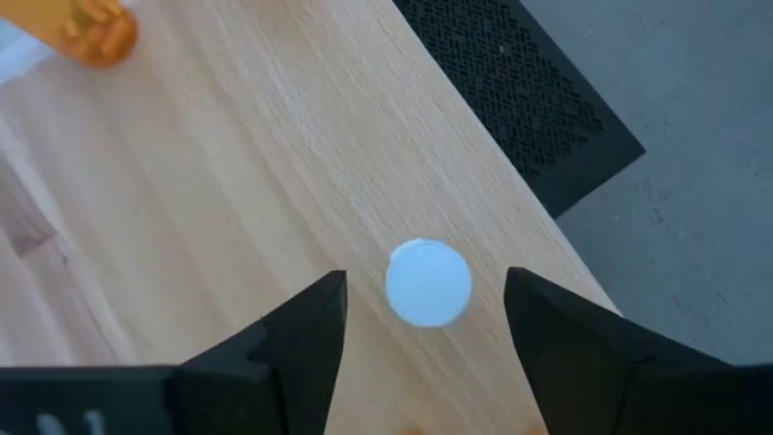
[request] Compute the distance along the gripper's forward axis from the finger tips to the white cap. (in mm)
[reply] Roughly 8 millimeters ahead of the tips.
